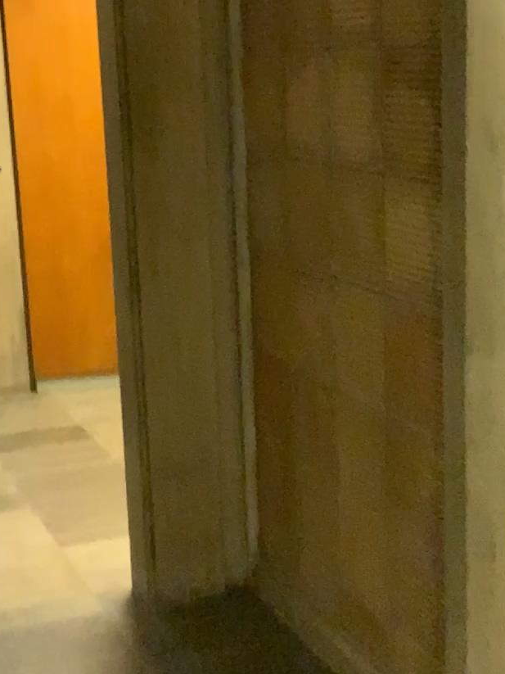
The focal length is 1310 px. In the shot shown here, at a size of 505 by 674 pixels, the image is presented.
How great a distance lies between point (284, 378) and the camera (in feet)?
10.7

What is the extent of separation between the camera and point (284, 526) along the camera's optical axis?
133 inches

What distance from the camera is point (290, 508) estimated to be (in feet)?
10.9

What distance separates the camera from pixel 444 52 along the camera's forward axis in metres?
2.36

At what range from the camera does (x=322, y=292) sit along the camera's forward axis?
119 inches

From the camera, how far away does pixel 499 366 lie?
2.36 m

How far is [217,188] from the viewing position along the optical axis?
3.44 m

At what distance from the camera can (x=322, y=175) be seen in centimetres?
296

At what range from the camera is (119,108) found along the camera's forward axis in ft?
10.6

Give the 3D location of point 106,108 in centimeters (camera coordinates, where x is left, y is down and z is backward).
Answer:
(36, -56, -325)
